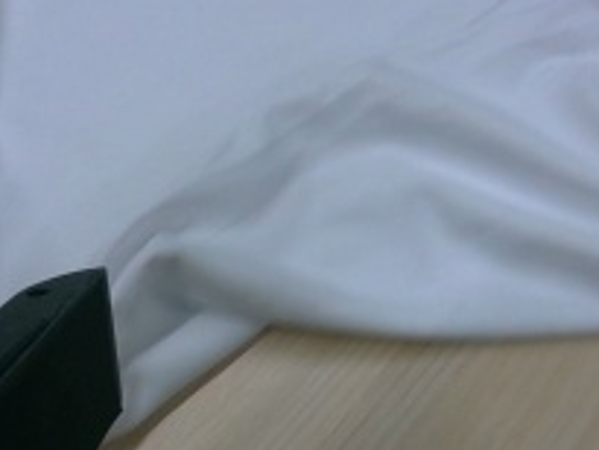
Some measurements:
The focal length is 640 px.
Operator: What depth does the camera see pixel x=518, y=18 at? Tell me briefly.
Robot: Roughly 7.3 inches from the viewpoint.
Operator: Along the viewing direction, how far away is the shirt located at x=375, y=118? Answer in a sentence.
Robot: I'd estimate 7.2 inches.
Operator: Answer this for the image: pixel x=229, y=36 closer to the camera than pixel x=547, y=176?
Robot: No
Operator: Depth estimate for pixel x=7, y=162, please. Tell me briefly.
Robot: Somewhere near 6.9 inches.
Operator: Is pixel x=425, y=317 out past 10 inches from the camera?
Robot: No
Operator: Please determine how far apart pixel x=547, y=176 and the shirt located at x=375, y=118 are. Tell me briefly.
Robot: ~2.0 inches
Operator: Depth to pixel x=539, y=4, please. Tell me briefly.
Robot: Looks like 7.4 inches.
